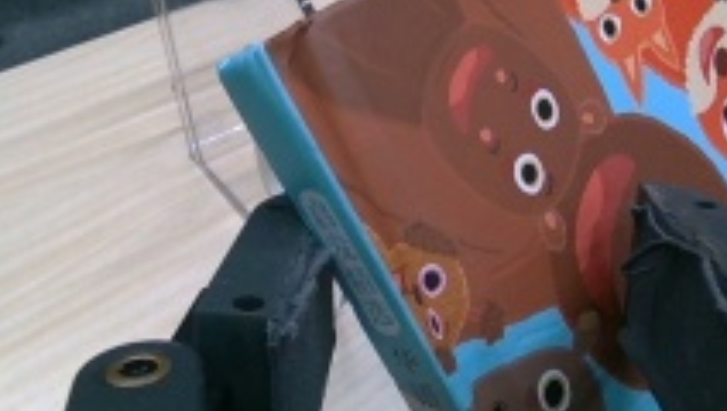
- What is the depth value of pixel [39, 344]?
- 12.0 in
- Pixel [677, 347] — depth?
- 3.3 in
- Which of pixel [618, 66] and pixel [725, 299] is at the greater distance from the camera?
- Pixel [618, 66]
- Give me the depth of pixel [80, 77].
- 17.3 in
